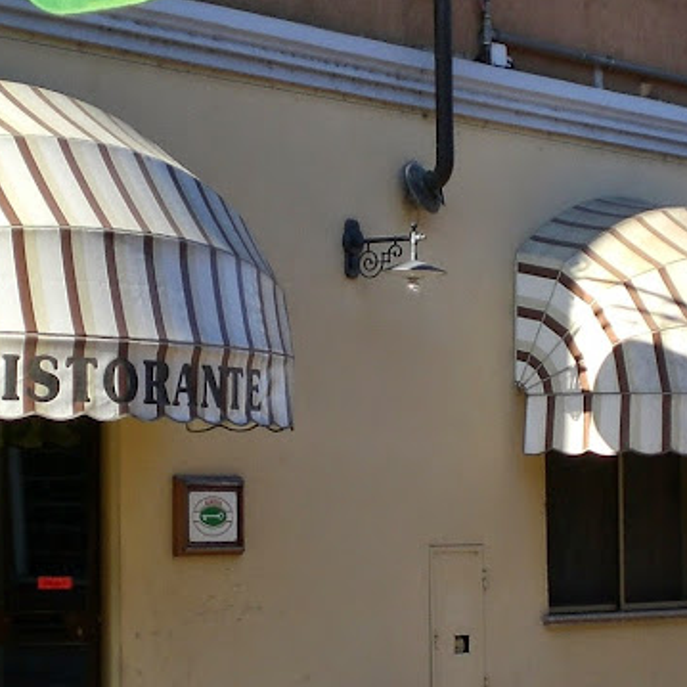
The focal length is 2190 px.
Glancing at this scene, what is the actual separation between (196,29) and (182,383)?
267cm

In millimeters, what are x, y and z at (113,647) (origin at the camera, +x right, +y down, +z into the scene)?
(-1099, 1454, 10424)

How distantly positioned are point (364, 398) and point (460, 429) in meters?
0.76

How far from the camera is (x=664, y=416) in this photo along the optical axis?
39.0 ft

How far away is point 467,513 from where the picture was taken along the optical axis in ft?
39.9

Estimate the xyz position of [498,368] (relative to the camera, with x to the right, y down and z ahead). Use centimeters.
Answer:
(88, 14, 1240)

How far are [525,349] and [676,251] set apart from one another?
3.30 ft

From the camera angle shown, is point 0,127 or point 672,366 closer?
point 0,127

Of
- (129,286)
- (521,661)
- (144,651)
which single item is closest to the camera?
(129,286)

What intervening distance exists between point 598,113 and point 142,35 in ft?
11.4

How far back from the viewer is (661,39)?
45.4 feet

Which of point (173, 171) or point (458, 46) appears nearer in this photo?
point (173, 171)

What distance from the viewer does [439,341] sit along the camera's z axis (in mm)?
12086

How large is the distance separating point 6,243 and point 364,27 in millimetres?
3869

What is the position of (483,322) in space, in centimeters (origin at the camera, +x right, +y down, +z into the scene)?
(79, -12, 1236)

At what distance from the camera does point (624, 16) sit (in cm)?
1361

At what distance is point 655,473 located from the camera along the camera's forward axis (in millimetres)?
13577

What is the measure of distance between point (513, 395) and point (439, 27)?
2115 mm

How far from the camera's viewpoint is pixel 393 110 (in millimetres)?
12054

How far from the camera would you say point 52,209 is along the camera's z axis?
8852 mm

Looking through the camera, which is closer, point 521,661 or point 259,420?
point 259,420

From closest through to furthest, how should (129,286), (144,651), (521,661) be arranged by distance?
(129,286) < (144,651) < (521,661)

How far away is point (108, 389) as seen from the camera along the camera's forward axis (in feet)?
28.5
